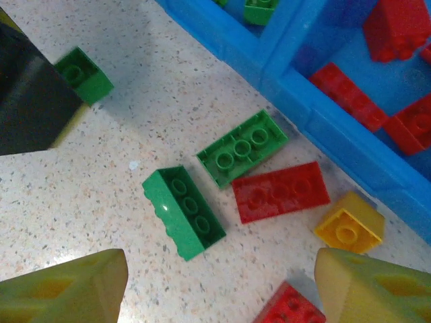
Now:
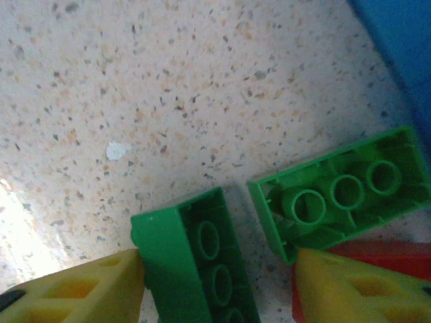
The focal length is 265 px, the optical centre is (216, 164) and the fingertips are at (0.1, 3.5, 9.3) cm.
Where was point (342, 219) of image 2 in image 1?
[244, 160]
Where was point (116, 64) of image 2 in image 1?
[125, 125]
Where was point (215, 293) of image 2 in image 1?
[187, 208]
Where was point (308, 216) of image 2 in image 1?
[225, 164]
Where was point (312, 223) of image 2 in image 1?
[226, 166]
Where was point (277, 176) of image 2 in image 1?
[204, 149]
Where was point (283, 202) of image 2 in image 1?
[213, 162]
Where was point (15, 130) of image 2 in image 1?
[86, 168]
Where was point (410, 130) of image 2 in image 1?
[263, 110]
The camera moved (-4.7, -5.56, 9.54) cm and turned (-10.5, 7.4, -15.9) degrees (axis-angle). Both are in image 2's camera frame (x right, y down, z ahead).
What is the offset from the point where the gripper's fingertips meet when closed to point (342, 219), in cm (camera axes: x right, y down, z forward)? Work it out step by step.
Same point in image 1: (244, 160)
Lens distortion: small
Without the rotation = (244, 160) rotated by (10.5, -7.4, 15.9) degrees = (217, 115)
Parallax in x = 217 − 342 = -125 px
Pixels from centre = 217 − 216 = 1 px
Depth = (focal length × move right − pixels from centre × move ahead) / parallax = (265 × (-4.7) − 1 × 9.54) / (-125) = (-1245.5 − 9.54) / (-125) = -1255.04 / (-125) = 10.0 cm
Right of the camera = (x − centre x) × depth / focal length = (342 − 216) × 10.0 / 265 = 4.8 cm
Down from the camera = (y − centre y) × depth / focal length = (219 − 164) × 10.0 / 265 = 2.1 cm
Offset = (right, down, depth) − fingertips = (4.8, 2.1, 10.0) − (0.1, 3.5, 9.3) = (4.7, -1.4, 0.7) cm
Between the fingers? maybe
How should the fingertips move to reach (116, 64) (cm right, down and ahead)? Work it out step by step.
Same point in image 1: (125, 125)
Lens distortion: small
Without the rotation = (125, 125) rotated by (10.5, -7.4, 15.9) degrees = (102, 39)
Parallax in y = 39 − 64 = -25 px
Pixels from centre = 39 − 164 = -125 px
Depth = (focal length × move down − pixels from centre × move ahead) / parallax = (265 × (-5.56) − (-125) × 9.54) / (-25) = (-1473.4 − (-1192.5)) / (-25) = -280.9 / (-25) = 11.2 cm
Right of the camera = (x − centre x) × depth / focal length = (116 − 216) × 11.2 / 265 = -4.2 cm
Down from the camera = (y − centre y) × depth / focal length = (64 − 164) × 11.2 / 265 = -4.2 cm
Offset = (right, down, depth) − fingertips = (-4.2, -4.2, 11.2) − (0.1, 3.5, 9.3) = (-4.3, -7.7, 1.9) cm
Between the fingers? no
